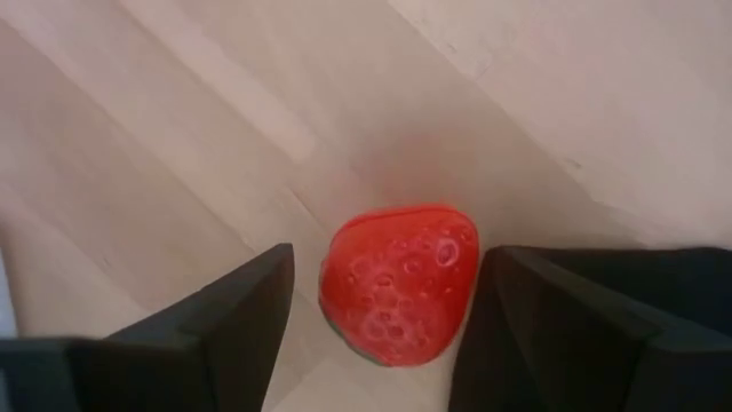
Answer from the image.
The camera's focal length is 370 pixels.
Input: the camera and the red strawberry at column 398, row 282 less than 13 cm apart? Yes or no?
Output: Yes
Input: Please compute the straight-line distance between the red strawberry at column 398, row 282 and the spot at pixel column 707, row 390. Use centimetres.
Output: 5.9 cm
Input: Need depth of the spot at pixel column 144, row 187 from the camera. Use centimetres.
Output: 14.2 cm
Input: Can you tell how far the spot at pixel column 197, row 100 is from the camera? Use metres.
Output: 0.135 m
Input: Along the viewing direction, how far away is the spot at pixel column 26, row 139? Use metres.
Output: 0.144 m
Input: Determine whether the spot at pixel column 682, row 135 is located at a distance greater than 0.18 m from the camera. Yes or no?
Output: No
